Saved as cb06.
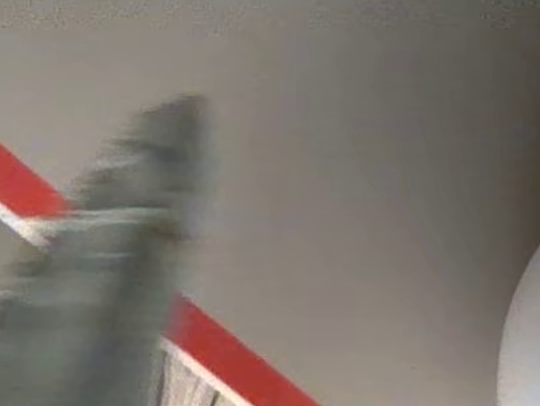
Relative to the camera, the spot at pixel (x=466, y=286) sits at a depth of 223 mm.
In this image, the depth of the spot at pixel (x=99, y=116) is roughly 201 mm.
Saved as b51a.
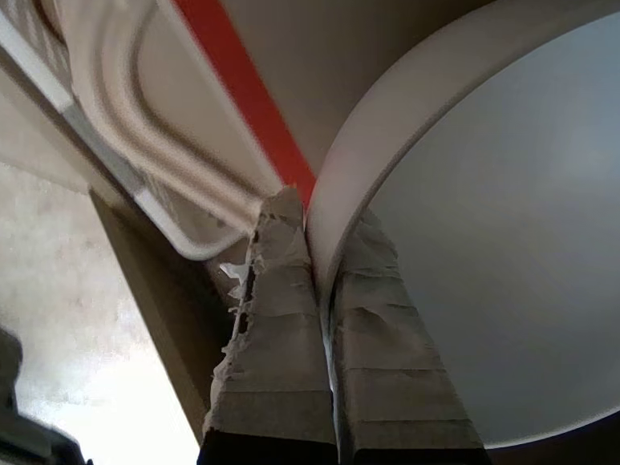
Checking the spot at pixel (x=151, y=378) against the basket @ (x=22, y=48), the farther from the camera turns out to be the spot at pixel (x=151, y=378).
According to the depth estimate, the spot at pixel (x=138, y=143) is 230 mm from the camera.
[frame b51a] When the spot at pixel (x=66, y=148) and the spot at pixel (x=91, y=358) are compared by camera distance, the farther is the spot at pixel (x=91, y=358).
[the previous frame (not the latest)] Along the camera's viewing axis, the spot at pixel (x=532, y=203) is 234 mm out.
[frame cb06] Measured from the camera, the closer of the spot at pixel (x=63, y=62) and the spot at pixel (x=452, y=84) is the spot at pixel (x=63, y=62).
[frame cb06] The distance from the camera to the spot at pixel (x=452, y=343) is 220 mm.
